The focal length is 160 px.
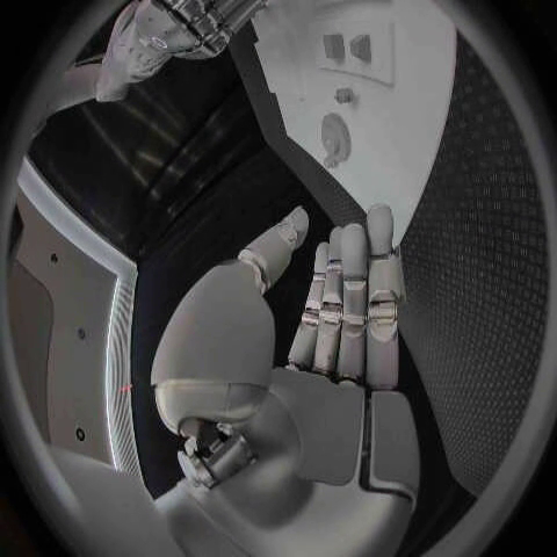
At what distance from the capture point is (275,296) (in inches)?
28.84

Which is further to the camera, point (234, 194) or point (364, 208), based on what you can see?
point (234, 194)

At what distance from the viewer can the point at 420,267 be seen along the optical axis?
5.90 inches

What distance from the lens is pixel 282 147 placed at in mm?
458

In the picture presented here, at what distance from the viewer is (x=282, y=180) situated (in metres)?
1.009

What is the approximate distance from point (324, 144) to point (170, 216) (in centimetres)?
173.0

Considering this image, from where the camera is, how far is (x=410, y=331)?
0.217 m

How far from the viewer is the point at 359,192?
0.214 meters

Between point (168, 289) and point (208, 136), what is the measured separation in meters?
1.039

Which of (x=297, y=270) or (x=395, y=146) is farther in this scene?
(x=297, y=270)

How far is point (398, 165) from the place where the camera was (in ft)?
0.392

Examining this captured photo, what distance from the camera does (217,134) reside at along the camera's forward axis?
102.2 centimetres

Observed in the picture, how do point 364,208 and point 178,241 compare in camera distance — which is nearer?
point 364,208

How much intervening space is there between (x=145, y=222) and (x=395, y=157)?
6.385 ft

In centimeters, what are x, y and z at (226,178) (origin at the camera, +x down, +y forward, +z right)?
(-71.9, 125.5, -49.1)

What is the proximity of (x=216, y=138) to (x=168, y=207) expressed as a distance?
732 mm

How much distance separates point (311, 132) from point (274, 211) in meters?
0.689

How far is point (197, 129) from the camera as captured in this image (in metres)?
0.921

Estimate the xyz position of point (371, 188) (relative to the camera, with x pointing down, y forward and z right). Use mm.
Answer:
(-98, 181, 124)

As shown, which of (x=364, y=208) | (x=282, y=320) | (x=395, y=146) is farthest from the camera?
(x=282, y=320)

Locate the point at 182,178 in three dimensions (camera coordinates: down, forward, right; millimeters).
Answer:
(-727, 1153, -898)

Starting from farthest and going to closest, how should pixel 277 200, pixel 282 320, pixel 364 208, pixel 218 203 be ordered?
pixel 218 203
pixel 277 200
pixel 282 320
pixel 364 208
